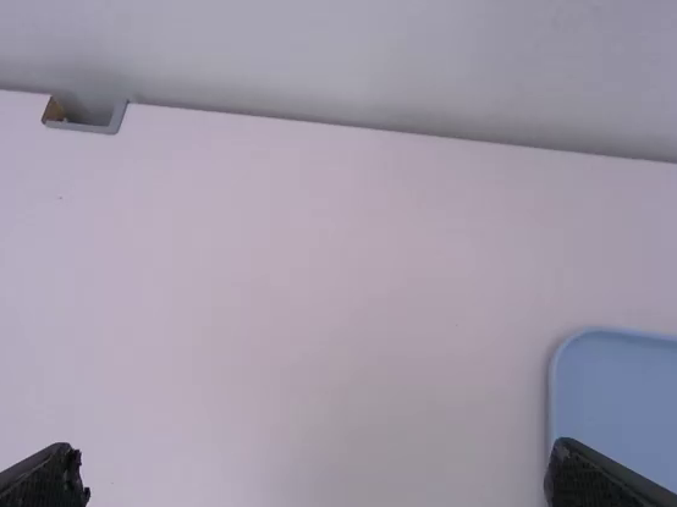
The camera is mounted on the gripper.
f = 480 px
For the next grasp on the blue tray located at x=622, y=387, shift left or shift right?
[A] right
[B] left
[A]
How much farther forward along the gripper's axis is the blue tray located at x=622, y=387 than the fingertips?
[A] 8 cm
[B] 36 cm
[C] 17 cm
[C]
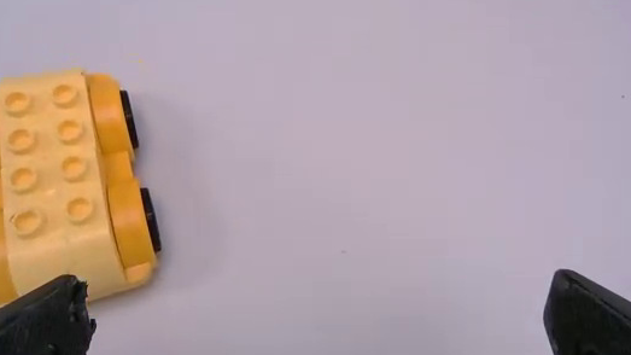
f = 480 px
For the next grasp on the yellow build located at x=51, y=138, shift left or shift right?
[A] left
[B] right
[A]
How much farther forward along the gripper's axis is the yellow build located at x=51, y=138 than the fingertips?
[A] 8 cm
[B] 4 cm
[A]
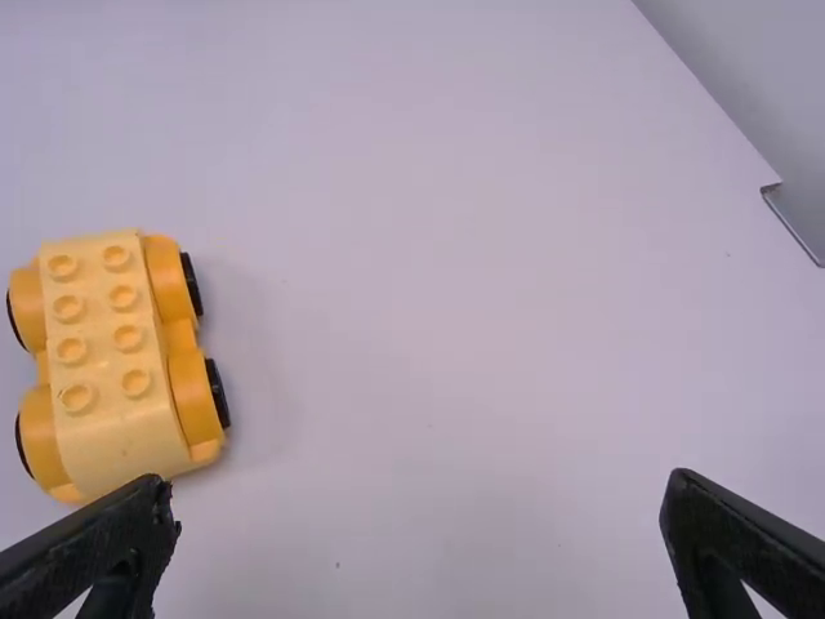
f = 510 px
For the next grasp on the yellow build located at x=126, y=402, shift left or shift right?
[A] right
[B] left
[B]
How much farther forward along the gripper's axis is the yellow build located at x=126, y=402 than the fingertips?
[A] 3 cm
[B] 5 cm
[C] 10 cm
[B]
